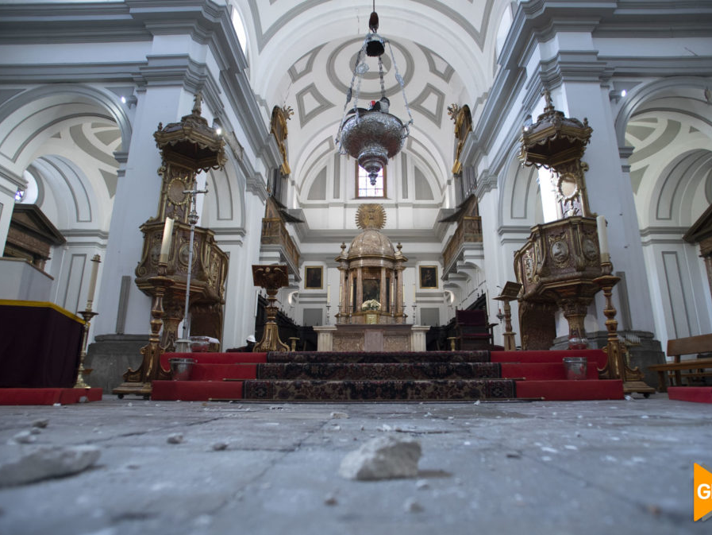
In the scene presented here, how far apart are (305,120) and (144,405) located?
14847mm

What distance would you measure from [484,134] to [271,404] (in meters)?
9.22

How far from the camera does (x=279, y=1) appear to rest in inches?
421

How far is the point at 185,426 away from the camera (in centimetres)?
163

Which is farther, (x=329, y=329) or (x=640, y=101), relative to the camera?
(x=329, y=329)

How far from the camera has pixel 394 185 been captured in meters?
18.5

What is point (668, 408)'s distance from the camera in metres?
2.38

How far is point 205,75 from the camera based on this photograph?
7.13m

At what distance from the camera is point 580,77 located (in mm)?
6599

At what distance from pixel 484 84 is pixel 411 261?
315 inches

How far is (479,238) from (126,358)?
8774 millimetres

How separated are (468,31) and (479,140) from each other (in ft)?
9.43

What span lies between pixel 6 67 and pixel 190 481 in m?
9.60

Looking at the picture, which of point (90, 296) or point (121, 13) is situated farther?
point (121, 13)

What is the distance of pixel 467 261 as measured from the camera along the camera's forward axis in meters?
11.7

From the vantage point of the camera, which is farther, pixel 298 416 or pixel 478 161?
pixel 478 161

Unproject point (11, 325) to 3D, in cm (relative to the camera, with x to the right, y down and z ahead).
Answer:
(-262, 44, 329)

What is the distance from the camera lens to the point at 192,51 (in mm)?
7195

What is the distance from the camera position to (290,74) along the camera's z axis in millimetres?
14066

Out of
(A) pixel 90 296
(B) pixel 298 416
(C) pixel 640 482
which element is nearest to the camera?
(C) pixel 640 482

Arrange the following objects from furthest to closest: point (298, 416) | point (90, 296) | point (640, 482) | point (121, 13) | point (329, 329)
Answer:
point (329, 329)
point (121, 13)
point (90, 296)
point (298, 416)
point (640, 482)

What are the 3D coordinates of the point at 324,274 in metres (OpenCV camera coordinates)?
(-1.27, 0.29, 17.14)

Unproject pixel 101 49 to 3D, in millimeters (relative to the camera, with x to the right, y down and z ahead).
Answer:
(-4415, -3775, 7459)
